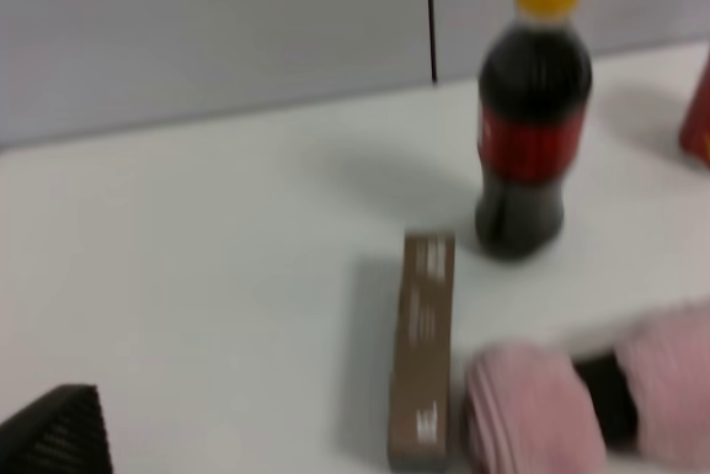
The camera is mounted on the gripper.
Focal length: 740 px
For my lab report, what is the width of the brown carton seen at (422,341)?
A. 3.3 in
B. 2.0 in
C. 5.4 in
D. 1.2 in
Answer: D.
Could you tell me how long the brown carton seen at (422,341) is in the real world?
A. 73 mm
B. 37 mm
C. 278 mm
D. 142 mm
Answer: D.
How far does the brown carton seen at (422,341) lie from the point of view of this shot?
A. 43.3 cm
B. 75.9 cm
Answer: A.
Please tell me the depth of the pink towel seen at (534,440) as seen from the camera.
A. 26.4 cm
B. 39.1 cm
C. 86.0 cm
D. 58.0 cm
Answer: B.
